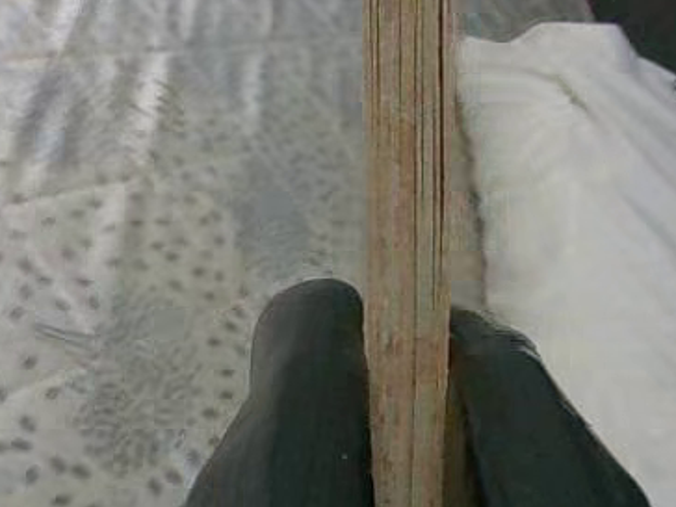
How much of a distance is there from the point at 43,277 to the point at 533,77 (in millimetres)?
456

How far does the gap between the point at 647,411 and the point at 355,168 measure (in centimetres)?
30.0

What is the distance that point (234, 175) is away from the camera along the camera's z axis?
1.761ft

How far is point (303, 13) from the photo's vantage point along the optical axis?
28.03 inches

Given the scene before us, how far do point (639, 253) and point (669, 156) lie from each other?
4.77 inches

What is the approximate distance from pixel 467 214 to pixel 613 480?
24.70 inches

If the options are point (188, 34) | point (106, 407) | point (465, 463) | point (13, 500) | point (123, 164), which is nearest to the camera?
point (465, 463)

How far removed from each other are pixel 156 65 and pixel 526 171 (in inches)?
11.51

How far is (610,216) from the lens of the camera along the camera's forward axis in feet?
1.743

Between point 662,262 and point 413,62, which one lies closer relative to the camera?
point 413,62

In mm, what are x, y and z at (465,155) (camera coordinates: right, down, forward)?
(118, -91, 705)

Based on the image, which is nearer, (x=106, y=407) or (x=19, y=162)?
(x=106, y=407)

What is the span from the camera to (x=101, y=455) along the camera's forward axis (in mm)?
368

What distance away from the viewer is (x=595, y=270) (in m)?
0.506

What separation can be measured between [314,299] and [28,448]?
31.1cm

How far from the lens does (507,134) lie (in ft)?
2.095

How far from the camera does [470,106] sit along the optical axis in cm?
70.4

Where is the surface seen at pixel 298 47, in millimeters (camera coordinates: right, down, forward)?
(-35, -182, 675)

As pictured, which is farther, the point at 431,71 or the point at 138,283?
the point at 138,283

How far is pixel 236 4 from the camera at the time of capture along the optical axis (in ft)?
2.164

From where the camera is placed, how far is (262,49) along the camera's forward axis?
644 mm

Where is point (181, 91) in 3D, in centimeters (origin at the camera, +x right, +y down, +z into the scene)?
(-11.4, -11.7, 55.5)

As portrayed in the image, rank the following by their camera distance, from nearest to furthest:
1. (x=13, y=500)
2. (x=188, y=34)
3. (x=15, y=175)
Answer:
1. (x=13, y=500)
2. (x=15, y=175)
3. (x=188, y=34)
